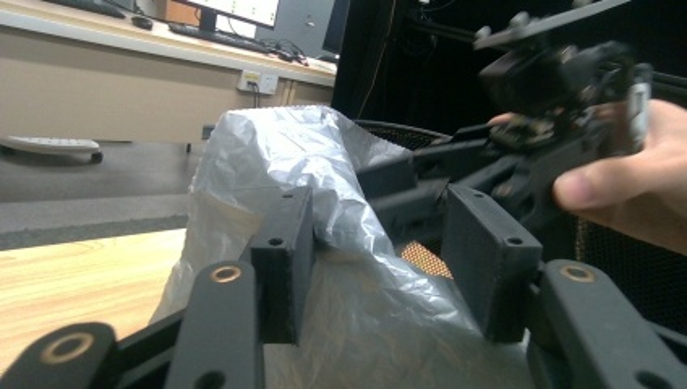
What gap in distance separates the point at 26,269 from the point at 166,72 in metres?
1.130

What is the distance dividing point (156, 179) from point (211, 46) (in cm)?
75.7

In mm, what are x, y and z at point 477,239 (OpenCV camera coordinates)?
(33, 11, 86)

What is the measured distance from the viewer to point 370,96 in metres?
1.522

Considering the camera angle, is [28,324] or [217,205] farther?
[28,324]

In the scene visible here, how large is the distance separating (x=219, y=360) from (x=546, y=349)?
0.204ft

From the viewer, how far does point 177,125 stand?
144.6 cm

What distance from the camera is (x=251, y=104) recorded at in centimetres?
157.9

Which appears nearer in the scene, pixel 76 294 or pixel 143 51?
pixel 76 294

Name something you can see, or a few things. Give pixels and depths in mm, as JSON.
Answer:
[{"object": "bag", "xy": [274, 162], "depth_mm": 139}]

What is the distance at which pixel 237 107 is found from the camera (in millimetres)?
1548

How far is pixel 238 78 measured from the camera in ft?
4.855

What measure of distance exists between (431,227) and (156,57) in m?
1.419

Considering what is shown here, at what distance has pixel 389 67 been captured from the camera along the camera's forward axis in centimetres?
149.4

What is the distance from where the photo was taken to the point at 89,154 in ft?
5.738

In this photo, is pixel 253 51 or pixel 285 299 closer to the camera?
pixel 285 299

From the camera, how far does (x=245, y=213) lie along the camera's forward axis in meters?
0.140

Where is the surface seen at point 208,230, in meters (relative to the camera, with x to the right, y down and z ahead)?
(-0.063, 0.017, 0.164)
